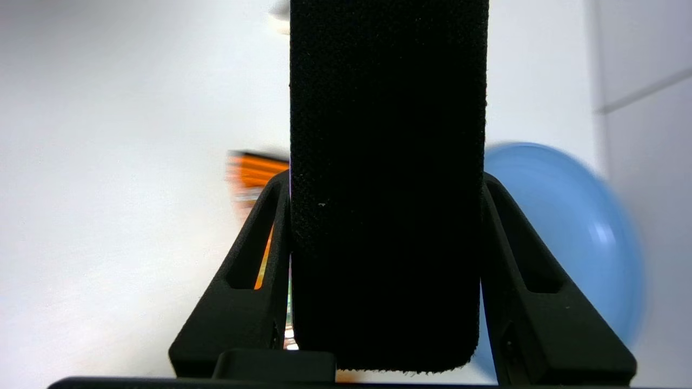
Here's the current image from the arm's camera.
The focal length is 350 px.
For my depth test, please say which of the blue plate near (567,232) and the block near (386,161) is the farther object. The blue plate
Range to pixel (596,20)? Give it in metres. 0.374 metres
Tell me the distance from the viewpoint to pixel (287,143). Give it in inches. 11.0 inches
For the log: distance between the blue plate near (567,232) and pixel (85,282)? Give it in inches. 15.4 inches
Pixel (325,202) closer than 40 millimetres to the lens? No
